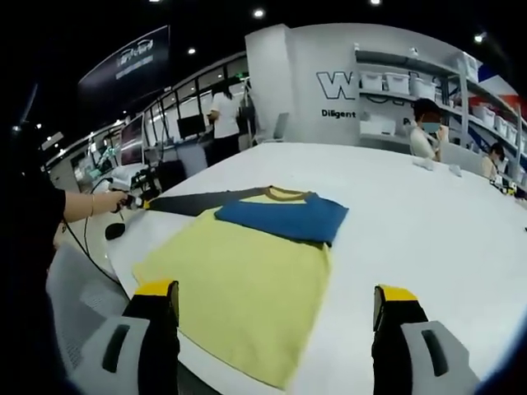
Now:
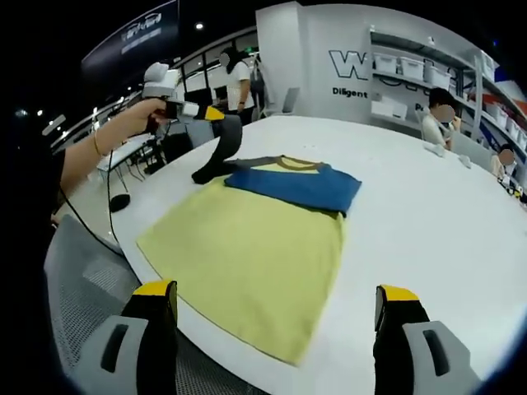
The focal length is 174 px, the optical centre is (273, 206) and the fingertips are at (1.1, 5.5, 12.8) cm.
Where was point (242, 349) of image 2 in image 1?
[233, 374]
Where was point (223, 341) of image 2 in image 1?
[215, 367]
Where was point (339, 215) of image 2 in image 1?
[325, 245]
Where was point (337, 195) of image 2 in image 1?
[322, 225]
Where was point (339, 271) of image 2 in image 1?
[325, 300]
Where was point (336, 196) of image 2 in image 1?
[322, 226]
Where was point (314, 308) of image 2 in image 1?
[301, 336]
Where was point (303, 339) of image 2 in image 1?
[291, 365]
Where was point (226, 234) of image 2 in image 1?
[216, 267]
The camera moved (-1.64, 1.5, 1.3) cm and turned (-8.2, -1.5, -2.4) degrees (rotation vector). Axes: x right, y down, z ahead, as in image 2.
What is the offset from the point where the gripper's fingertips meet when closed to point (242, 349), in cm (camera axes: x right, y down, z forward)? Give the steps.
In image 1: (233, 374)
Lens distortion: too large to triangulate
Estimated depth ~ 14.4 cm
Right of the camera ~ -3.4 cm
Down from the camera ~ 16.1 cm
From the fingertips = (right, down, depth) - fingertips = (-3.4, 16.1, 14.4) - (1.1, 5.5, 12.8) = (-4.5, 10.6, 1.6) cm
Between the fingers? no
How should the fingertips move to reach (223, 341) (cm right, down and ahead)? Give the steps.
In image 1: (215, 367)
Lens distortion: too large to triangulate
Estimated depth ~ 15.2 cm
Right of the camera ~ -5.8 cm
Down from the camera ~ 15.8 cm
From the fingertips = (right, down, depth) - fingertips = (-5.8, 15.8, 15.2) - (1.1, 5.5, 12.8) = (-6.9, 10.3, 2.4) cm
Between the fingers? no
